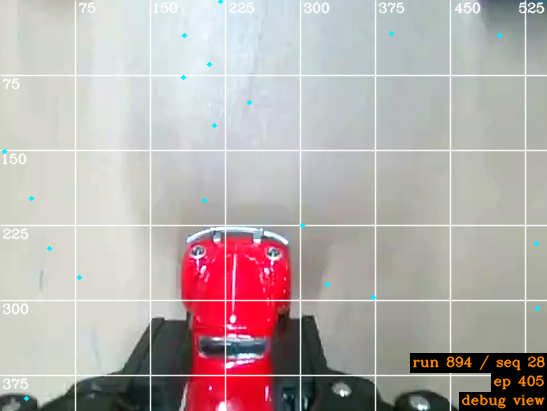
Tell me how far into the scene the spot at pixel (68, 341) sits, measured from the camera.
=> 19.2 centimetres
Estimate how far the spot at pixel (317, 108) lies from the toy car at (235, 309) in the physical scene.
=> 9.5 centimetres
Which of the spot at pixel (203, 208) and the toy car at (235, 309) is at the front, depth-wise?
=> The toy car at (235, 309)
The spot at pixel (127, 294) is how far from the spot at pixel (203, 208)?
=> 5.3 centimetres
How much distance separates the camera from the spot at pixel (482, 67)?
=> 18.3 centimetres
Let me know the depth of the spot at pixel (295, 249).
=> 19.0 centimetres
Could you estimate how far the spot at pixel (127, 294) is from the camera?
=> 19.0 centimetres
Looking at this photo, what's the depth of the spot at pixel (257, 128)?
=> 18.4 centimetres
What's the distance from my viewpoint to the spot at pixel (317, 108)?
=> 18.4 centimetres
